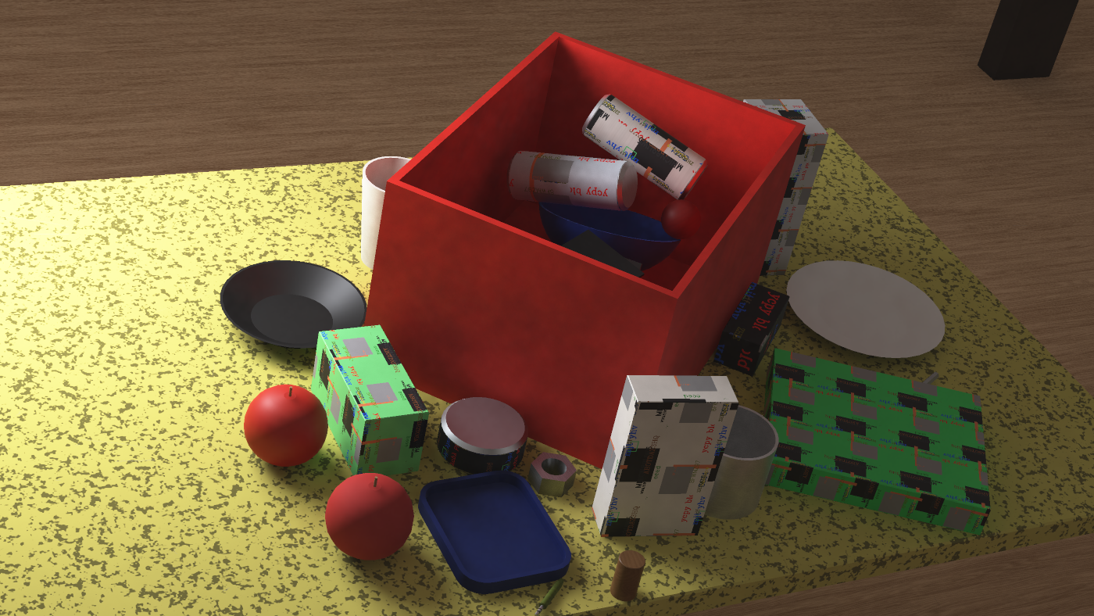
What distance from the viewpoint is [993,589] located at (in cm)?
280.6

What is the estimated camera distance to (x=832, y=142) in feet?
7.936

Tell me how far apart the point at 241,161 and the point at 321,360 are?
169.3 centimetres

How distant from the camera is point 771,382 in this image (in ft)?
6.252

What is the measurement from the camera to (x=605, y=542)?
170.6 cm

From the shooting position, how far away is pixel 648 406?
1.623 meters

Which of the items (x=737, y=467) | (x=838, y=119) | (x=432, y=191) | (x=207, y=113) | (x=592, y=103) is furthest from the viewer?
(x=838, y=119)

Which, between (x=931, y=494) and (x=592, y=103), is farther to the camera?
(x=592, y=103)

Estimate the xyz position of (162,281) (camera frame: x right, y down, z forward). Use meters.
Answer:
(-0.400, -0.028, 1.907)

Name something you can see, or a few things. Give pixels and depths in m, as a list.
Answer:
- can (644,146): 1.956 m
- bowl (613,224): 2.065 m

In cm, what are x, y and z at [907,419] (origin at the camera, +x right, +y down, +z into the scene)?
(37.2, 11.5, 189.1)

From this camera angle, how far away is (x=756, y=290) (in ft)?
6.631

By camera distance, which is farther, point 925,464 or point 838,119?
point 838,119

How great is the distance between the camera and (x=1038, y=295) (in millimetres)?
3526

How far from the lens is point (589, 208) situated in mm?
2064

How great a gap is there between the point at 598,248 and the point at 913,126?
226.1 centimetres

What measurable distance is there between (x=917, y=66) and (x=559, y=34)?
2375 mm

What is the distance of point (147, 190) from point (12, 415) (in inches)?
16.23
